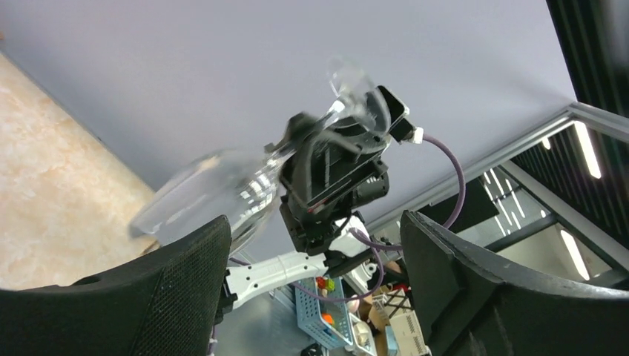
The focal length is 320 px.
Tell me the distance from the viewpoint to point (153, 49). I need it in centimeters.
68.3 centimeters
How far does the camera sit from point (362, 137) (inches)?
11.4 inches
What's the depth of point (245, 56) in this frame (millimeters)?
691 millimeters
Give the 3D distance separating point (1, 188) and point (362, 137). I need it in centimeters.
56.6 centimeters
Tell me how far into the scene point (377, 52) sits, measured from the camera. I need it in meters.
0.682 meters
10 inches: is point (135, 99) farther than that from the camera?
yes
